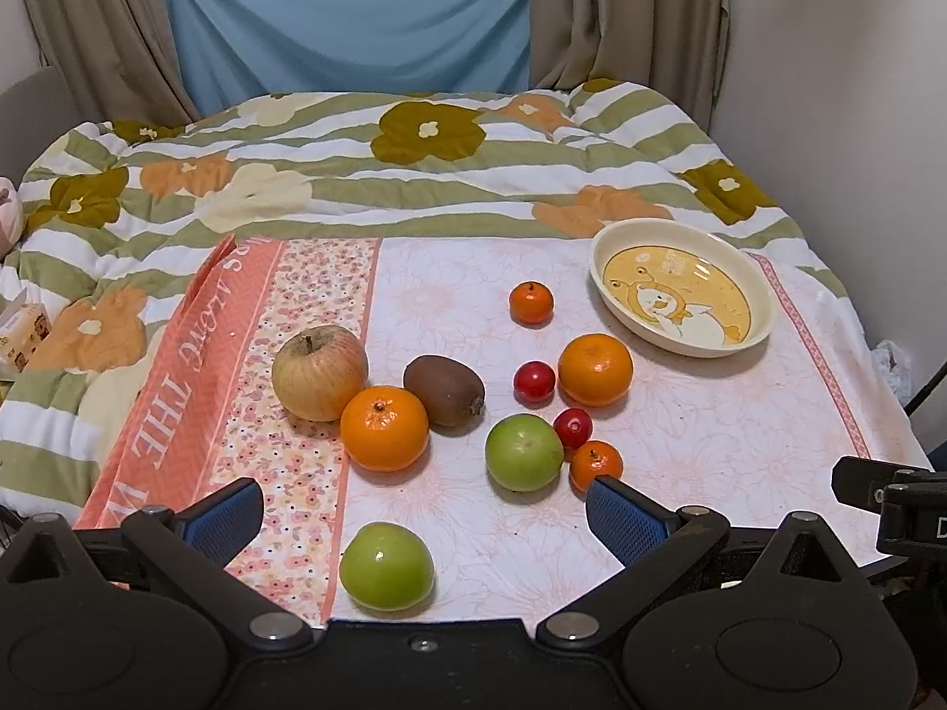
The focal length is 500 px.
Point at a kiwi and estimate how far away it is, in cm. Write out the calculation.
Pixel: (450, 390)
Edge pixels: (422, 356), (470, 420)
Apparent size = √((470 − 422)² + (420 − 356)²) = 80 px
Real size ≈ 6.1 cm
Depth = focal length × real size ÷ apparent size = 500 × 6.1 ÷ 80 = 38.1 cm
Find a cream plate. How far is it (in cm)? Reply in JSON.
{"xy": [682, 287], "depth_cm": 45.9}
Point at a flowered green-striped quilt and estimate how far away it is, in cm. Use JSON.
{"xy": [128, 205], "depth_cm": 93.1}
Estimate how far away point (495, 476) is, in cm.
31.8
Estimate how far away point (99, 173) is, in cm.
96.9
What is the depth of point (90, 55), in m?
1.082
